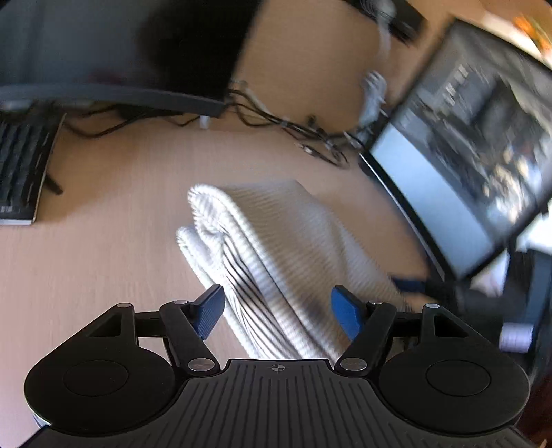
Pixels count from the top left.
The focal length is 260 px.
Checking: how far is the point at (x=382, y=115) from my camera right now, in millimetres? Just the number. 483
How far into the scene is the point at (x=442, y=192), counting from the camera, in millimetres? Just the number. 360
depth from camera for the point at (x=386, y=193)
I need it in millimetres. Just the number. 498
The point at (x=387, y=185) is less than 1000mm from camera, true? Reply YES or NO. YES
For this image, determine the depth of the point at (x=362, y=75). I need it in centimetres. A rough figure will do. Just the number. 44
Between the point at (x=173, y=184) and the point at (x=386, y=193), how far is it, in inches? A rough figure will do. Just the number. 16
